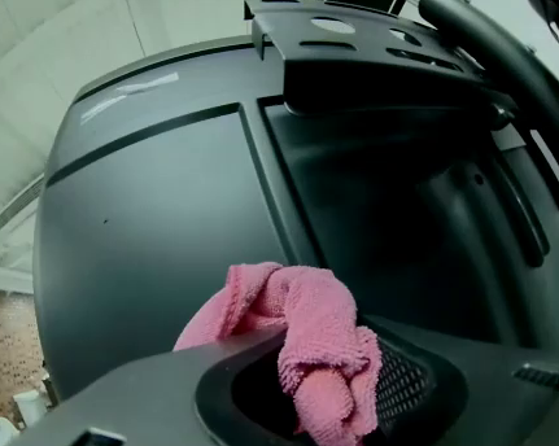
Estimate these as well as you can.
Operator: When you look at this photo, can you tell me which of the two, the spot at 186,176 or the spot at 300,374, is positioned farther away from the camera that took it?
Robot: the spot at 186,176
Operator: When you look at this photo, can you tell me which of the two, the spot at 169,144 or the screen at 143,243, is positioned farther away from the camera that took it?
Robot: the spot at 169,144
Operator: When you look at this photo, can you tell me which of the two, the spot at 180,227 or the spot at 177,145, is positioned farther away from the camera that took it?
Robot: the spot at 177,145
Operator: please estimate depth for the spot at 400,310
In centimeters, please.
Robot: 12.1 cm
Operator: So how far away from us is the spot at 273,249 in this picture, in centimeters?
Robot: 13.8 cm
